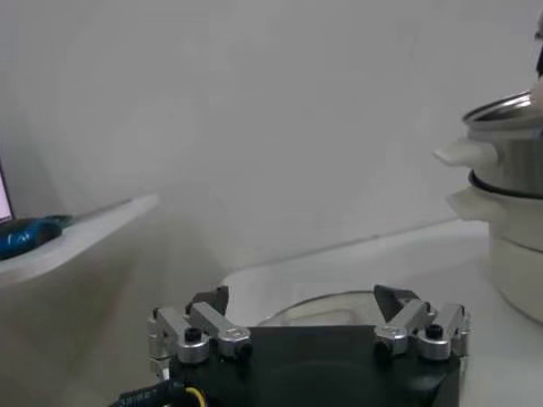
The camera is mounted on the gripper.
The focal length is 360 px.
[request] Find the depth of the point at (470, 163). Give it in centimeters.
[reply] Roughly 35.7 centimeters
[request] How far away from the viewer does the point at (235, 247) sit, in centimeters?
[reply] Roughly 77.4 centimeters
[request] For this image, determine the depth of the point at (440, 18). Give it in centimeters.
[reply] Roughly 62.3 centimeters
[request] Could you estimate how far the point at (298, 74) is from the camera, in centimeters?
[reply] Roughly 67.9 centimeters
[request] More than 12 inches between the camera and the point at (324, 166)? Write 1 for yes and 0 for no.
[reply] 1
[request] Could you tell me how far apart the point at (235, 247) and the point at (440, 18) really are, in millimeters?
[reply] Roughly 578 millimeters
